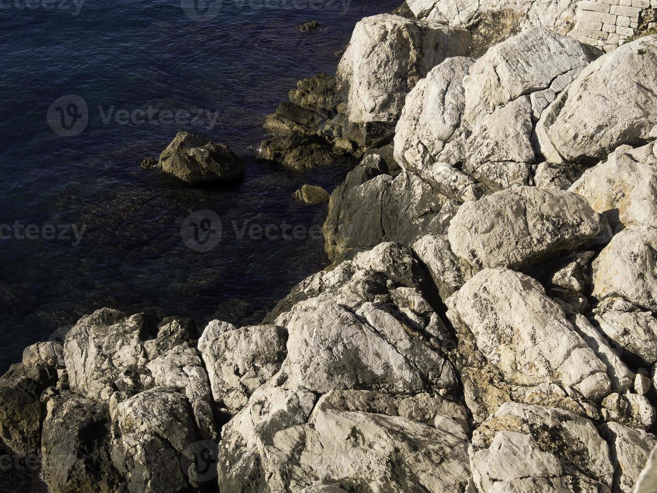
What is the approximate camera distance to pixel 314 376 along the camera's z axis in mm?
16359

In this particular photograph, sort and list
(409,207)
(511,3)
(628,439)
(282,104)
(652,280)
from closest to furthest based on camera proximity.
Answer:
(628,439) → (652,280) → (409,207) → (511,3) → (282,104)

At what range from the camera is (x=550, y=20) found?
98.0ft

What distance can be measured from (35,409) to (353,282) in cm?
1157

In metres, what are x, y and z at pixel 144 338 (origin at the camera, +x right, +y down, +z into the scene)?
(-6.44, 3.20, 21.59)

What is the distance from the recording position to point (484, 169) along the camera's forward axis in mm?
21781

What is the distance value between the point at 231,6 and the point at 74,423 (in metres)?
45.8

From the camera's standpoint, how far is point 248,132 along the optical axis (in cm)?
3872

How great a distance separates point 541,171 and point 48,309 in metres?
20.7

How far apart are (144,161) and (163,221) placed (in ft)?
18.2

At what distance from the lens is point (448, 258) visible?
61.6 ft

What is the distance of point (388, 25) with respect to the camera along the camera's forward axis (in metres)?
33.8

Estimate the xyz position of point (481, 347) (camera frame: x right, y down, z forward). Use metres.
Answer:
(4.11, 2.72, 16.62)

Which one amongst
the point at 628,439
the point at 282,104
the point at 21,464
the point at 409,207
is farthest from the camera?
the point at 282,104

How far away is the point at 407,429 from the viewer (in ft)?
48.9

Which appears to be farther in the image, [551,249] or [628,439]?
[551,249]

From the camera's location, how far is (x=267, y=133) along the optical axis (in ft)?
127

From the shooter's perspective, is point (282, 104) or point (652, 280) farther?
point (282, 104)

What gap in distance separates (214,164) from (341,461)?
22.6 m

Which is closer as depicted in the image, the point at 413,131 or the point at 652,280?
the point at 652,280

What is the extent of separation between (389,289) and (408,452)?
6276 millimetres

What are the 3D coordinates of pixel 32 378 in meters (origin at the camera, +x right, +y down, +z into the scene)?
(-10.29, 4.57, 21.48)

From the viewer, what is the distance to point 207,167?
3384 cm
